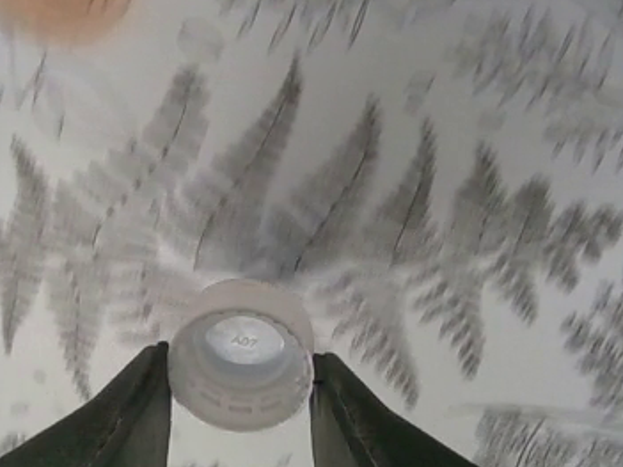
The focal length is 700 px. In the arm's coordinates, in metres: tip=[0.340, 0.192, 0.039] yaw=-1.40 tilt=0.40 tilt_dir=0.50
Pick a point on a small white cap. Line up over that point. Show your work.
Small white cap: at (240, 356)
Where the gripper would land: (240, 365)
Error right in the image ≈ 0.002 m
Error up in the image ≈ 0.012 m
Image right, in the arm's axes = (cos(yaw), sin(yaw)) = (cos(-1.40), sin(-1.40)) = (0.170, -0.985)
Image up, in the arm's axes = (-sin(yaw), cos(yaw)) = (0.985, 0.170)
Move = error right · image right + error up · image up = 0.002 · (0.170, -0.985) + 0.012 · (0.985, 0.170) = (0.012, 0.000) m
New position = tip + move = (0.340, 0.192) + (0.012, 0.000) = (0.352, 0.192) m
Length of the move = √(0.012² + 0.000²) = 0.012 m
Already lined up (within 0.02 m)? 0.012 < 0.02, so yes
